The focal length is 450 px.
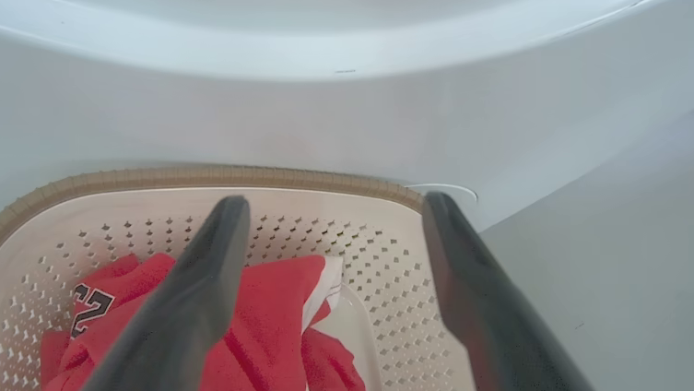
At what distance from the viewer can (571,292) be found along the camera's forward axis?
0.509 metres

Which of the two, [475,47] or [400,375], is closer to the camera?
[475,47]

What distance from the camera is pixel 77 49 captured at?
169 millimetres

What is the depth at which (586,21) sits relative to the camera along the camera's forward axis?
0.177 m

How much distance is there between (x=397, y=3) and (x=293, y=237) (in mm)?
185

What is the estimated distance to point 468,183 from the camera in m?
0.327

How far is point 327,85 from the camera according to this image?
0.201 m

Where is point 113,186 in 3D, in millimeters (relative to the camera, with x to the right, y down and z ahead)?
(-130, -4, 247)

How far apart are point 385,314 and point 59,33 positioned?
0.841 ft

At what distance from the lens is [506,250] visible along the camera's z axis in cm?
49.8

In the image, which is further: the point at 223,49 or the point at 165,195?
the point at 165,195

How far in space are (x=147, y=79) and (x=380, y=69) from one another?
0.102 m

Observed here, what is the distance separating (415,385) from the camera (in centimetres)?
29.8

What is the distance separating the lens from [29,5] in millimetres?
156

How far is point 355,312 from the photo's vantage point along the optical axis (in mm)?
349

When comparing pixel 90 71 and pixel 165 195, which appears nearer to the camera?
pixel 90 71

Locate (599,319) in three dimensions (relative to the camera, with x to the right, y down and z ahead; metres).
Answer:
(0.276, 0.134, 0.509)

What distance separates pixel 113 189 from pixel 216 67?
0.356 feet

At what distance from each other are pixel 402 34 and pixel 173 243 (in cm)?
19.8

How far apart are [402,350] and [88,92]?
24.3 centimetres

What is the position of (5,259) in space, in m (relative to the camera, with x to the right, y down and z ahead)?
(-0.176, 0.034, 0.227)
